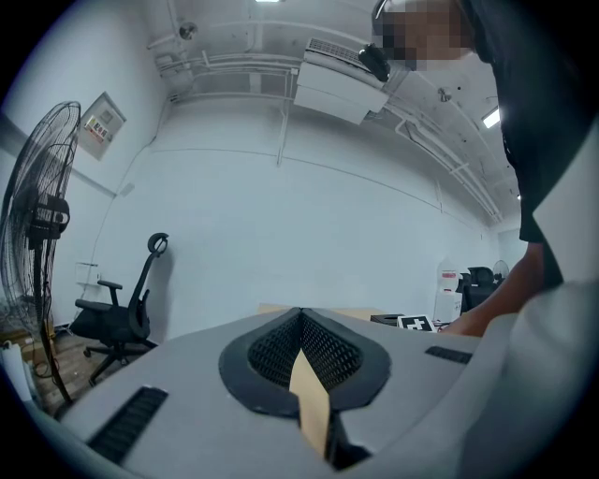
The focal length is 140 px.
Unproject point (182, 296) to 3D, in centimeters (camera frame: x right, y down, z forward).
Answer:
(-98.9, 49.0, 93.9)

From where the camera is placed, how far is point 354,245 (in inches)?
50.81

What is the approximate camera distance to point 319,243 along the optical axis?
1.229 m

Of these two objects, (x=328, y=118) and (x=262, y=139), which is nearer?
(x=262, y=139)

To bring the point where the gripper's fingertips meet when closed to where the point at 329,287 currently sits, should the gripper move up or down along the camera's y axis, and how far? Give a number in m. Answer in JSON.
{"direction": "down", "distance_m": 0.378}

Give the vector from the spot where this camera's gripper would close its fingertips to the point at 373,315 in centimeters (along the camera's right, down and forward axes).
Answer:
(36.9, 34.6, 51.3)

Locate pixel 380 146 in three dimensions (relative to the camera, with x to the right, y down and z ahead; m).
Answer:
(1.146, -1.317, 1.653)

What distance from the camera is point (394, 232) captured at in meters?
1.418

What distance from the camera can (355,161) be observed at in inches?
58.69

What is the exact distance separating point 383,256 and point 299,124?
180.6 centimetres

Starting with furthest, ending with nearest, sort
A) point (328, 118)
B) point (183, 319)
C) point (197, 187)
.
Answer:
point (328, 118) → point (197, 187) → point (183, 319)

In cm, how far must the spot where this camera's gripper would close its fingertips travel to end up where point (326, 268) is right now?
113.1

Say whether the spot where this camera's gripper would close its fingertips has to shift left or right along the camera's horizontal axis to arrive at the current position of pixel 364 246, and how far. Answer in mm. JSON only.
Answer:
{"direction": "right", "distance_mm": 620}

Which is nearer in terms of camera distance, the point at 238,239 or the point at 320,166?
the point at 238,239

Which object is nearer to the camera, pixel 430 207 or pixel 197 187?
pixel 197 187

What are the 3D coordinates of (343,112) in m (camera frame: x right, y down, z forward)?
(0.503, -1.484, 1.303)

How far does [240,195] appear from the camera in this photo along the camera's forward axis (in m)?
1.175

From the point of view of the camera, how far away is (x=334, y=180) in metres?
1.382

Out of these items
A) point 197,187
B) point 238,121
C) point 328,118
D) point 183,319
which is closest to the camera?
point 183,319

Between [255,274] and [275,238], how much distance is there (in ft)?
1.114

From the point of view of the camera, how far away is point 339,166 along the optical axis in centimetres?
142.8

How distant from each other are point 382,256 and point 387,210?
1.818ft

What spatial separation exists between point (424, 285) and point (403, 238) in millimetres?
705

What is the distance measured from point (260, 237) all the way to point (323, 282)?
0.654m

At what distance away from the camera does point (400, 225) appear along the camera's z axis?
145.3 cm

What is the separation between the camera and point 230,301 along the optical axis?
1011mm

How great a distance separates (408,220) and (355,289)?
1128mm
